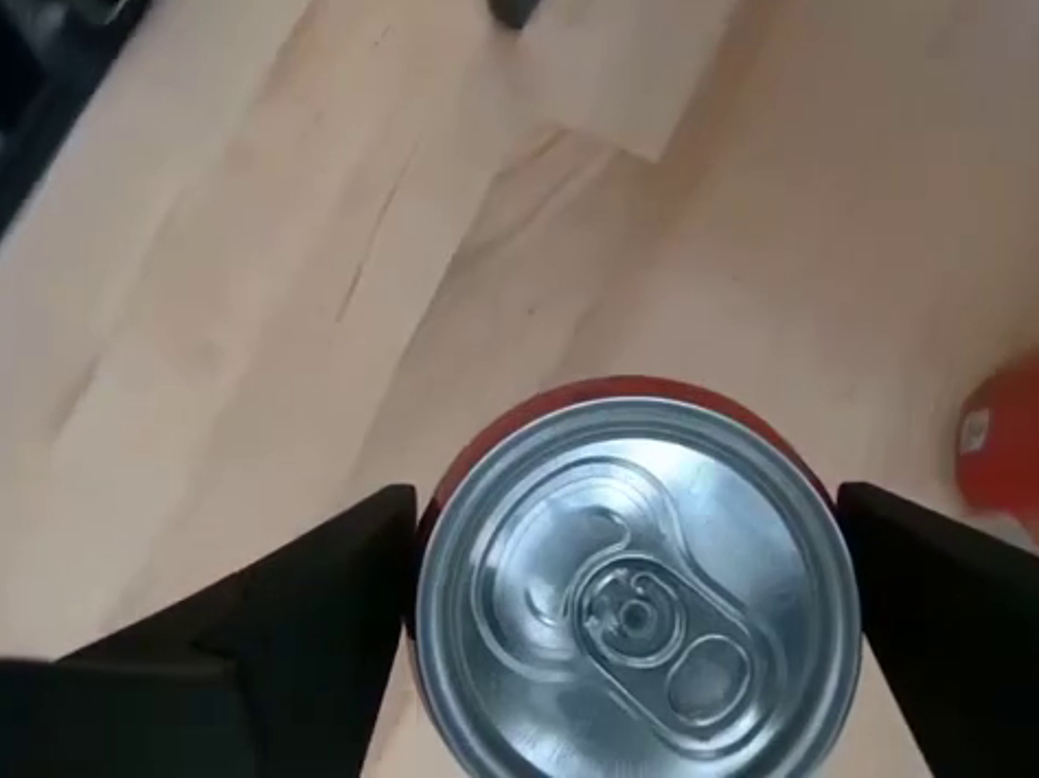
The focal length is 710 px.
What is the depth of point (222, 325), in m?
0.23
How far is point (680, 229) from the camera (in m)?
0.23
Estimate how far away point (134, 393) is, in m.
0.23
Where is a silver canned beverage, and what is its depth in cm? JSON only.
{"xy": [634, 623], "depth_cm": 9.1}
